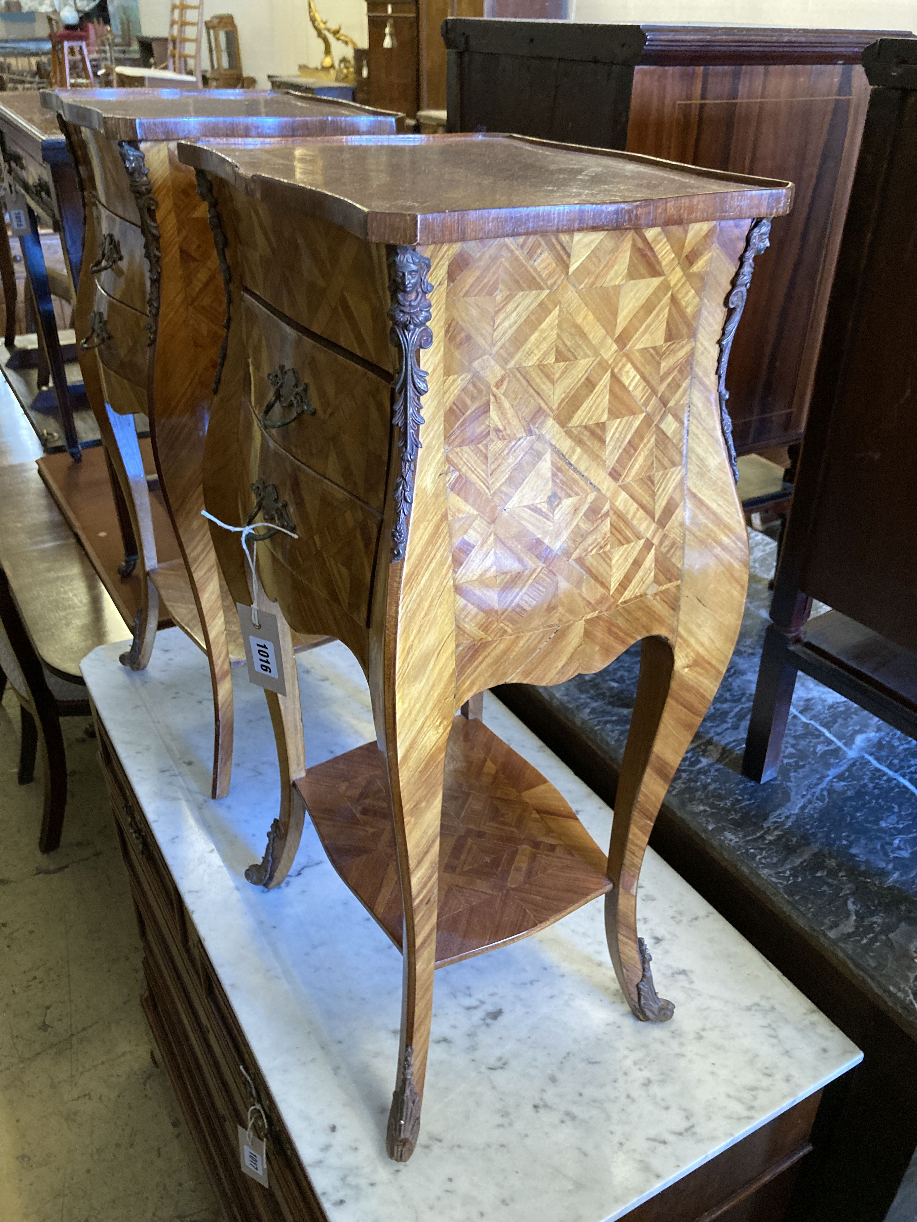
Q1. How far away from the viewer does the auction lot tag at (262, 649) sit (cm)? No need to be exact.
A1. Approximately 109 cm.

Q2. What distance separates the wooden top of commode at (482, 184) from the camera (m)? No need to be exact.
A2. Somewhere near 0.89 m.

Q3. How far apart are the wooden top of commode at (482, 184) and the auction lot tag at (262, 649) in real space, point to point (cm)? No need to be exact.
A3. Around 39 cm.

